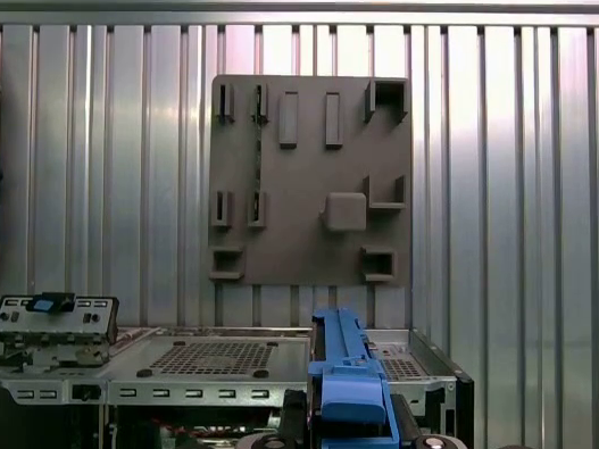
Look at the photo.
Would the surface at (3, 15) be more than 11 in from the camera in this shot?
Yes
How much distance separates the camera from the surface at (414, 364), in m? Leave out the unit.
0.375
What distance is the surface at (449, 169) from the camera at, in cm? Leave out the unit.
47.0
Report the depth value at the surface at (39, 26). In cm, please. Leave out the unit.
48.8
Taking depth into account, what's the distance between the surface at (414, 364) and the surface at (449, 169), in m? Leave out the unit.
0.209
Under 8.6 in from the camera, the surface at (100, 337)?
No
